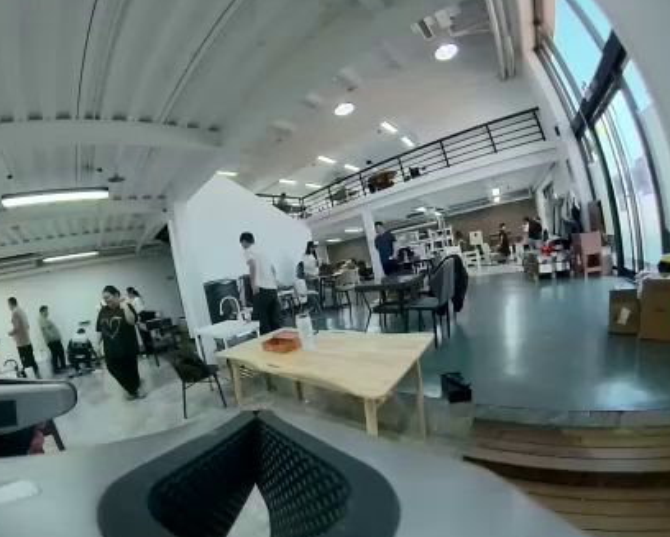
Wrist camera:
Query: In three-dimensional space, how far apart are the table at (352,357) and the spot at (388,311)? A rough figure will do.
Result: About 157 centimeters, straight-line.
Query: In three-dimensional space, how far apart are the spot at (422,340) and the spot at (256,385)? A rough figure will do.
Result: About 197 centimeters, straight-line.
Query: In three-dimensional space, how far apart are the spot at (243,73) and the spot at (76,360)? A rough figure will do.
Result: About 575 centimeters, straight-line.
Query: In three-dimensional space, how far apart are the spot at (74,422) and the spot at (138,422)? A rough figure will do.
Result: About 97 centimeters, straight-line.
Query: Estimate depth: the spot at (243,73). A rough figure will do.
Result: 163 centimeters, roughly.
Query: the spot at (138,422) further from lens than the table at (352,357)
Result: Yes
